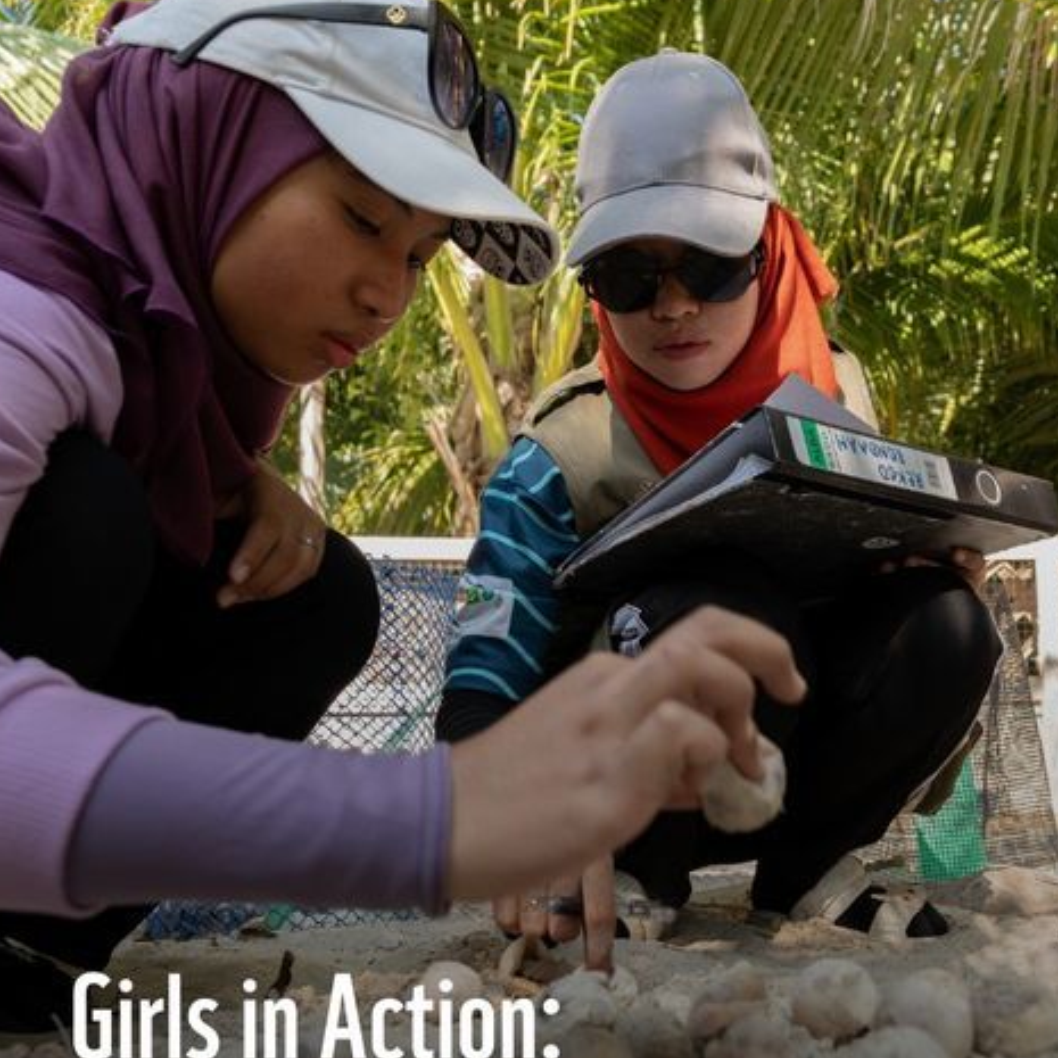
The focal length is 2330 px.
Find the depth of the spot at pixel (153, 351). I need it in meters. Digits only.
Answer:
1.267
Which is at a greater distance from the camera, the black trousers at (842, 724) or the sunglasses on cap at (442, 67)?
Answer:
black trousers
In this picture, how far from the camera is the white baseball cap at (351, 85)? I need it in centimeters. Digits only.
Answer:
127.0
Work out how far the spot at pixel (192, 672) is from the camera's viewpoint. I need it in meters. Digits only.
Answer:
1.473
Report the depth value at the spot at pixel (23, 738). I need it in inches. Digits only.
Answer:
37.6
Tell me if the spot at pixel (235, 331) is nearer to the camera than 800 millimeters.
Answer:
No.
